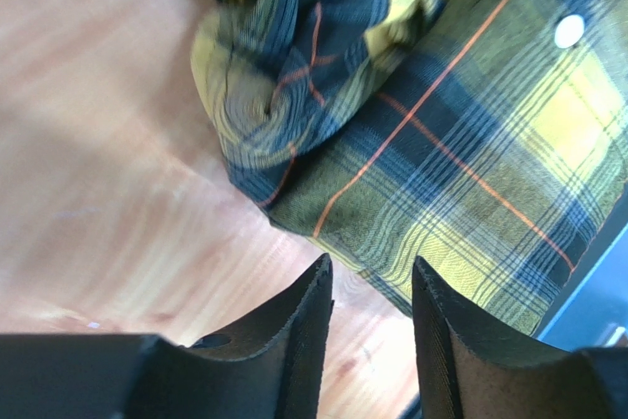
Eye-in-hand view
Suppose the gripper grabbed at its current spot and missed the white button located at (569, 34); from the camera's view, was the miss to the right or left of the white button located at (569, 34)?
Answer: left
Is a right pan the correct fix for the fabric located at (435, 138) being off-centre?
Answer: yes
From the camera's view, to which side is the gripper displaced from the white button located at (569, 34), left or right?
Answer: left
